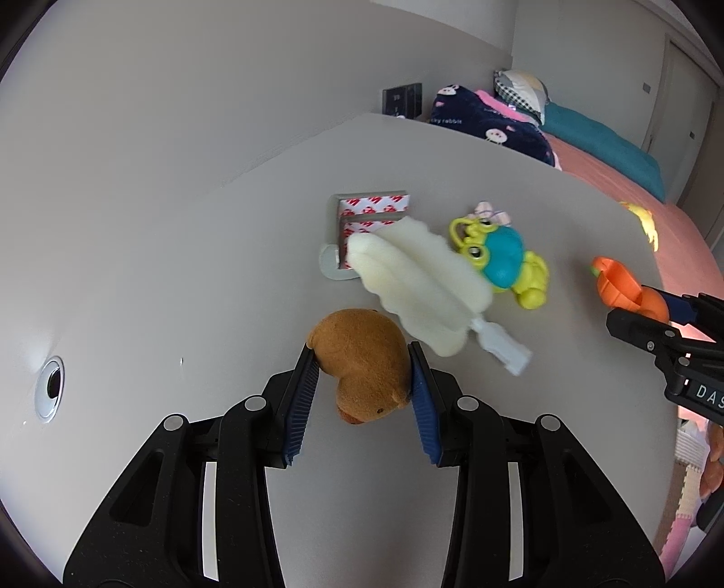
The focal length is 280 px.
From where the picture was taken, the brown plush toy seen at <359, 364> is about 9.7 centimeters away.
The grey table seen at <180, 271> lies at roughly 18.7 centimeters from the camera.
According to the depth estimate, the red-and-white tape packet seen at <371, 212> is 19.6 centimeters from the camera.
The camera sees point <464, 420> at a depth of 6.9 centimeters.
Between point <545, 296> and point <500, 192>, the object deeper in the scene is point <500, 192>.
